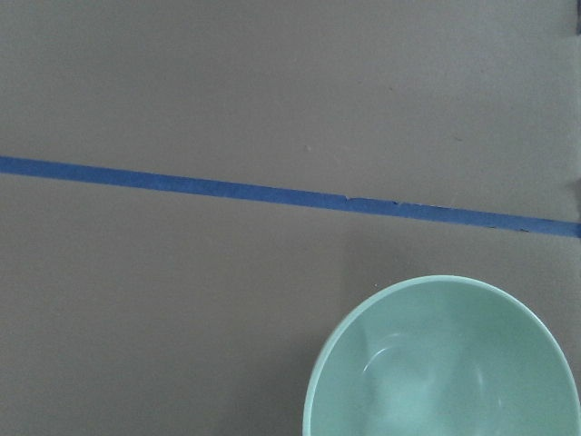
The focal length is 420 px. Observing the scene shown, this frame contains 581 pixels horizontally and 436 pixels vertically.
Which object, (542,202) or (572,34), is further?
(572,34)

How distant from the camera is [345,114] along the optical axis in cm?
27.3

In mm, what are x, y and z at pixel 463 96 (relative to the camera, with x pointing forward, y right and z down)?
(285, 116, -83)

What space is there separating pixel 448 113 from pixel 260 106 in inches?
4.93

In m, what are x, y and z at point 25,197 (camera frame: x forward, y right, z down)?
(0.241, -0.152, -0.013)

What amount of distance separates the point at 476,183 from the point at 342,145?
9.1 centimetres

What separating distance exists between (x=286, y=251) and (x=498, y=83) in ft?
0.616

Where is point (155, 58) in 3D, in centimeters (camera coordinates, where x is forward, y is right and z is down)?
(26.3, -8.4, -10.1)

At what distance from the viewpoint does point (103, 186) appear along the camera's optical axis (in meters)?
0.247

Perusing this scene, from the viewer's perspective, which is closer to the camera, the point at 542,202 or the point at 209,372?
the point at 209,372

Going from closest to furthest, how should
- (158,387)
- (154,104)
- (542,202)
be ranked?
(158,387), (154,104), (542,202)

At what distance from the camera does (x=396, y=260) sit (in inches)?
10.30

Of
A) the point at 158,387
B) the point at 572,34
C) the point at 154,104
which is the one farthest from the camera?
the point at 572,34

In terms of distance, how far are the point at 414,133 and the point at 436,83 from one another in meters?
0.040

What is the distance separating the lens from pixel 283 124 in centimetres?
26.6

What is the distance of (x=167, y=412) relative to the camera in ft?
0.764

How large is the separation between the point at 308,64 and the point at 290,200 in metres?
0.091

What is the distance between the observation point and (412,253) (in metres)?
0.263

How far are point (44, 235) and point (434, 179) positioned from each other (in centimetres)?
23.8

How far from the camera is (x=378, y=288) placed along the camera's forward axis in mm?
257

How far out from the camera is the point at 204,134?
0.851 feet

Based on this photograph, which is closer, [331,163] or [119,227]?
[119,227]

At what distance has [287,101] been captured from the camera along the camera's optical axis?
26.9cm
